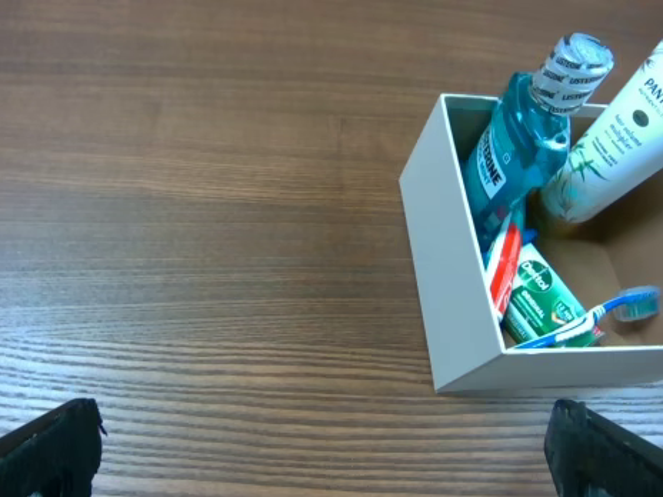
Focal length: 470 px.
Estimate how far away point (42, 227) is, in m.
0.342
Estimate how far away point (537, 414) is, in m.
0.331
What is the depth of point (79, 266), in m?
0.333
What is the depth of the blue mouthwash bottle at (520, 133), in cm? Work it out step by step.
Physical size: about 5.3 cm
Edge pixels: (492, 118), (565, 159)
Size in the image = sqrt((565 - 492)^2 + (159 - 118)^2) = 84 px
Distance from the camera = focal length * physical size / size in the image = 470 * 5.3 / 84 = 29.7 cm
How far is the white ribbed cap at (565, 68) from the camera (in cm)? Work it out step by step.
Physical size: about 2.9 cm
Edge pixels: (550, 56), (592, 90)
Size in the image = sqrt((592 - 550)^2 + (90 - 56)^2) = 54 px
Distance from the camera = focal length * physical size / size in the image = 470 * 2.9 / 54 = 25.2 cm
